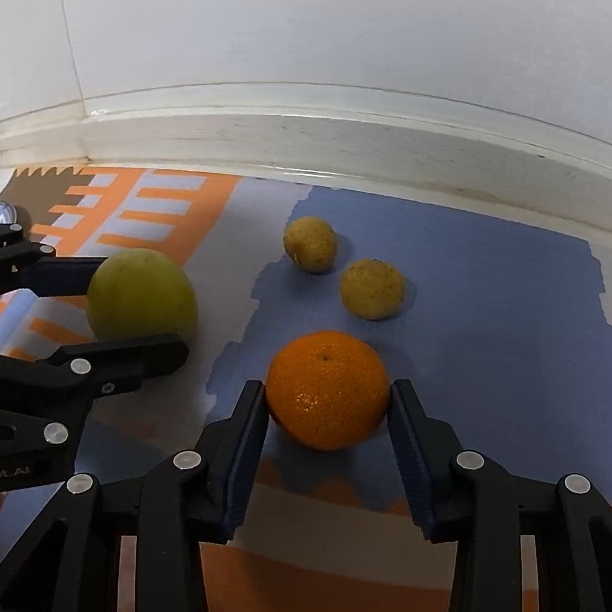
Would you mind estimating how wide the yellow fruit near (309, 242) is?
approximately 2.5 cm
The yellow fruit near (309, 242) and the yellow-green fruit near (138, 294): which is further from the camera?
the yellow fruit
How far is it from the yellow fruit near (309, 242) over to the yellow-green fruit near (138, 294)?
approximately 8.1 cm
